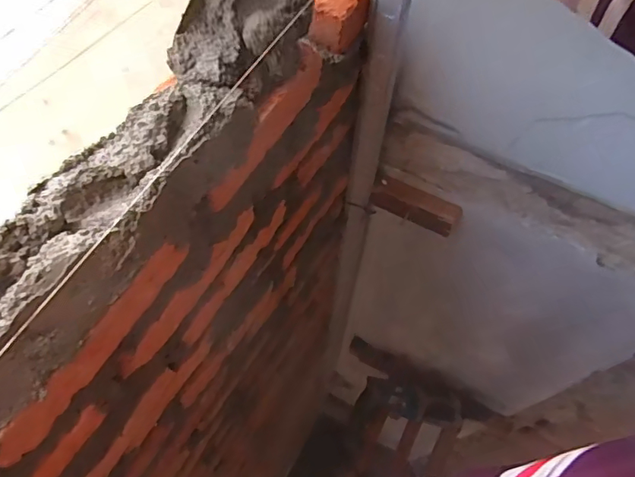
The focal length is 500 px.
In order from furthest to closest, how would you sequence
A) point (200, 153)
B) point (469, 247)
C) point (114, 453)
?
point (469, 247) → point (114, 453) → point (200, 153)

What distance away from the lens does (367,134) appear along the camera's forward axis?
2.291 ft

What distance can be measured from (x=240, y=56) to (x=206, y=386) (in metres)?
0.448

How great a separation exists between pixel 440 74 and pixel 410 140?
13.2cm

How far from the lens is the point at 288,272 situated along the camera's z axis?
78.4cm

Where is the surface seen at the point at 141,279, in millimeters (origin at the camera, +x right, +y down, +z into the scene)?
(-127, 29, 362)

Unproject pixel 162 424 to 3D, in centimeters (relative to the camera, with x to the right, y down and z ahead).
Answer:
(-18.7, 22.6, 60.7)

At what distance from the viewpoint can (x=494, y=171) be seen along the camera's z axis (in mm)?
714

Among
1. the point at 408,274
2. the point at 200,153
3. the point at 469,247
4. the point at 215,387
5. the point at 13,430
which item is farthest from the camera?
the point at 408,274

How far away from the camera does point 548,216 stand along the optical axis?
73.5 cm

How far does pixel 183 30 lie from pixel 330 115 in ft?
0.663

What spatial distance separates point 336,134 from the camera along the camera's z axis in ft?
2.100

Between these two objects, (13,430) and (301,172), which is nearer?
(13,430)

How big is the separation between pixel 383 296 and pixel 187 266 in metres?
0.883

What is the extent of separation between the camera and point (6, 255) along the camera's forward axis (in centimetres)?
33.0

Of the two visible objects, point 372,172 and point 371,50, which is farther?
point 372,172

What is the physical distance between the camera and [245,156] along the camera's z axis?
0.422 metres

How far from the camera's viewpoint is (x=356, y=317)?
1.526 metres

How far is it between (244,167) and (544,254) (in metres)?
0.583

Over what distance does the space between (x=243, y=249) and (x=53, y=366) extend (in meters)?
0.242

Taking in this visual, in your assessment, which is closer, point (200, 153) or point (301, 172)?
point (200, 153)

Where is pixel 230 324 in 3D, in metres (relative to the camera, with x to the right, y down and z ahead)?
(-0.112, 0.111, 0.644)

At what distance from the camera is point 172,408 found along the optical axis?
61.2 cm
